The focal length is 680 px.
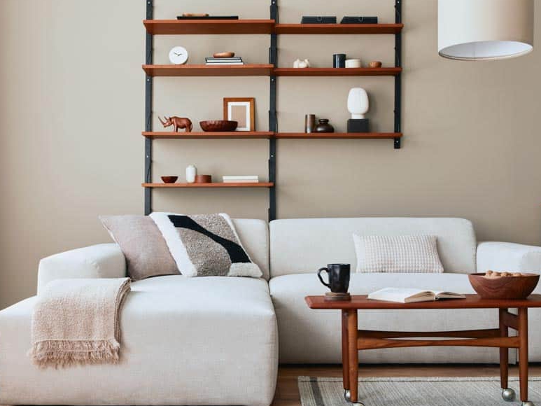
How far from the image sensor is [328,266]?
2498 mm

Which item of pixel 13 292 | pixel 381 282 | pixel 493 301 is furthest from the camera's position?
pixel 13 292

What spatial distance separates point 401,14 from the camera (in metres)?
4.37

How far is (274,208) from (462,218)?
1146 millimetres

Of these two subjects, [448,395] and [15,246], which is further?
[15,246]

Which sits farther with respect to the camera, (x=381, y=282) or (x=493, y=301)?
(x=381, y=282)

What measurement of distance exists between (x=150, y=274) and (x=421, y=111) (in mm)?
2035

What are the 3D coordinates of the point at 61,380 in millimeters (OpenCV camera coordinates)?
(-782, 663, 2515)

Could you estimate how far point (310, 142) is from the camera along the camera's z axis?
4.36 metres

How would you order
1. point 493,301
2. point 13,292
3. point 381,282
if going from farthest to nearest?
point 13,292 > point 381,282 > point 493,301

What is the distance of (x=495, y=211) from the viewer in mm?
4390

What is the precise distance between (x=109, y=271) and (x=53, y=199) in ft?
4.39

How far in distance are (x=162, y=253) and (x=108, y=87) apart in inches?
53.3

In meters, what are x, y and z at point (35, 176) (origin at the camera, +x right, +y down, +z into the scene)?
(-1.49, -0.17, 4.29)

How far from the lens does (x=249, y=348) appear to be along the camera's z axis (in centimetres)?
254

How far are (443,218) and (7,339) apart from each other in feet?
8.58

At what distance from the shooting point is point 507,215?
173 inches

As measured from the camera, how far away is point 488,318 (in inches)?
129

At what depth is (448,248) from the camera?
393 centimetres

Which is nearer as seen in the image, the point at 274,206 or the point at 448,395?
the point at 448,395

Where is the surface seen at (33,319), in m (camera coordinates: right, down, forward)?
(-0.88, 0.43, 2.51)

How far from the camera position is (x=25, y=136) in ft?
14.1

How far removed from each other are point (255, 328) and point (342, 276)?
379 mm
